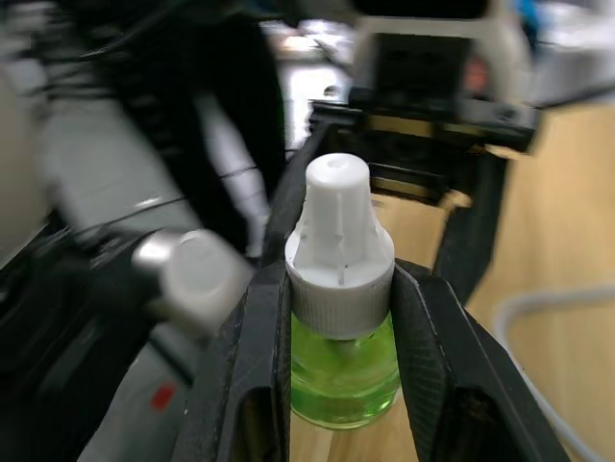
Which is the far one, pixel (539, 262) or pixel (490, 39)? Use a full sentence.
For pixel (539, 262) versus pixel (490, 39), the deeper object is pixel (539, 262).
What is the distance between pixel (294, 300) and pixel (329, 329), measured point to point? [cm] Use a full sentence.
The real-world distance between pixel (294, 300) and pixel (329, 329) is approximately 1.1 cm.
If I drew a straight line from pixel (390, 117) to pixel (566, 380), how long would it be? [cm] Use a full sentence.
Between pixel (390, 117) and pixel (566, 380), the distance is 23.7 cm.
How far back from the lens is pixel (350, 384)? [cm] Use a full sentence.
The image puts pixel (350, 384) at a depth of 10.1 cm.
